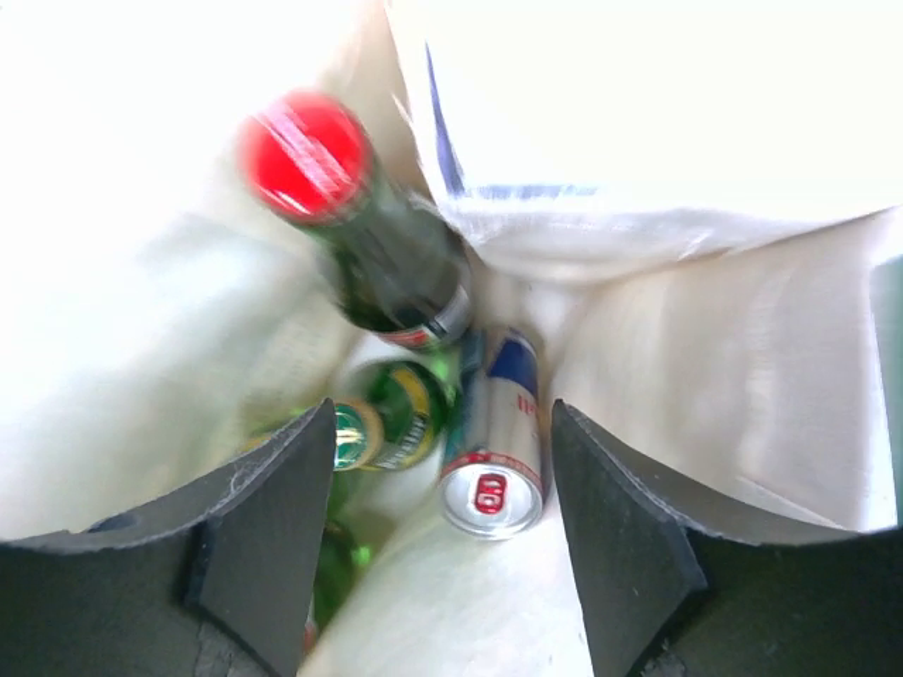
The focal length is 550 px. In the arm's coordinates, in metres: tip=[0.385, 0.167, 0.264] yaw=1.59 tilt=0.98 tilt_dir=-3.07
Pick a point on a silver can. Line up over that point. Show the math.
Silver can: pixel (490, 483)
Going straight down, the gripper lands at: (470, 410)
Error right in the picture ~ 0.010 m
Error up in the picture ~ -0.034 m
Picture right, in the arm's axes = (cos(yaw), sin(yaw)) = (cos(1.59), sin(1.59)) = (-0.019, 1.000)
Picture up, in the arm's axes = (-sin(yaw), cos(yaw)) = (-1.000, -0.019)
Move = error right * picture right + error up * picture up = 0.010 * (-0.019, 1.000) + (-0.034) * (-1.000, -0.019) = (0.034, 0.011) m
Goal = tip + move = (0.385, 0.167) + (0.034, 0.011) = (0.419, 0.178) m
Length of the move = sqrt(0.034**2 + 0.011**2) = 0.036 m
Lined up to begin with (within 0.02 m)? 0.036 >= 0.02, so no
